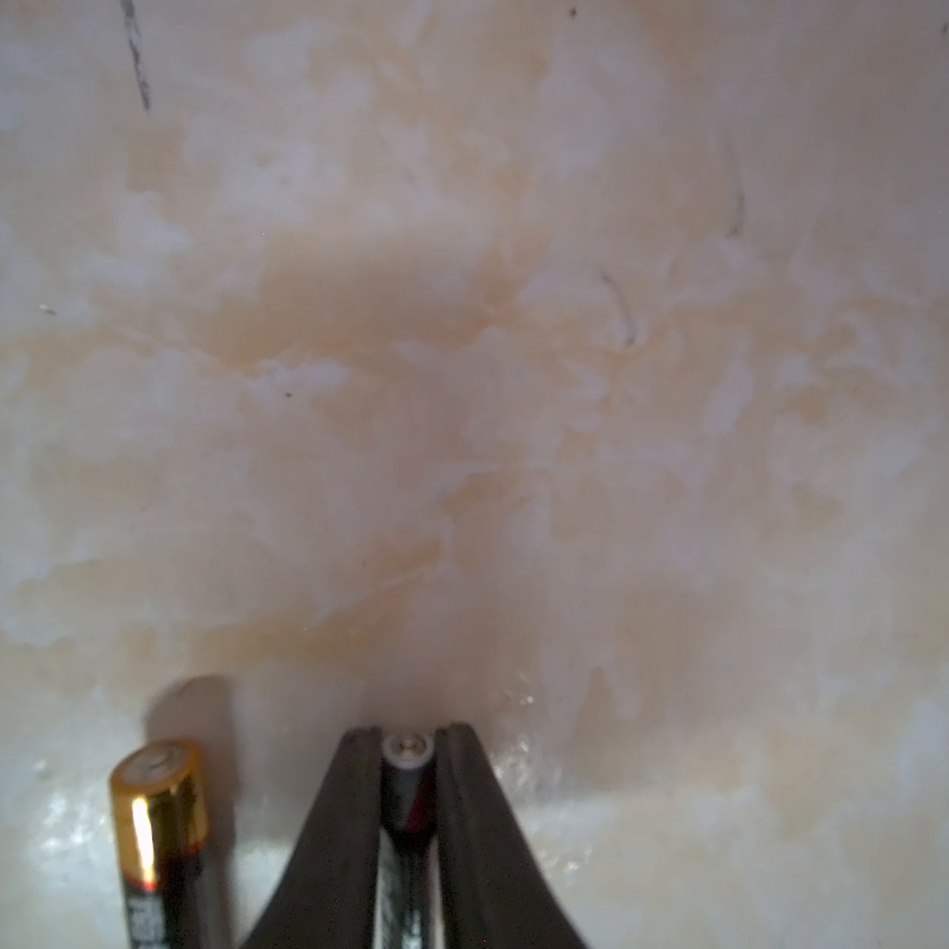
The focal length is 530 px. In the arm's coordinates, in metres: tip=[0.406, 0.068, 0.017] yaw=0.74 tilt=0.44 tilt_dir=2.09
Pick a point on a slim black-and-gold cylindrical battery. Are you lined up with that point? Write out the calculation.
Slim black-and-gold cylindrical battery: at (173, 897)
Spot straight below the gripper: (406, 770)
Error right in the picture ~ -0.038 m
Error up in the picture ~ -0.013 m
Picture right, in the arm's axes = (cos(yaw), sin(yaw)) = (cos(0.74), sin(0.74)) = (0.738, 0.674)
Picture up, in the arm's axes = (-sin(yaw), cos(yaw)) = (-0.674, 0.738)
Move = error right * picture right + error up * picture up = -0.038 * (0.738, 0.674) + (-0.013) * (-0.674, 0.738) = (-0.019, -0.035) m
Target = tip + move = (0.406, 0.068) + (-0.019, -0.035) = (0.387, 0.033) m
Length of the move = sqrt((-0.019)**2 + (-0.035)**2) = 0.040 m
Lined up (within 0.02 m)? 0.040 >= 0.02, so no
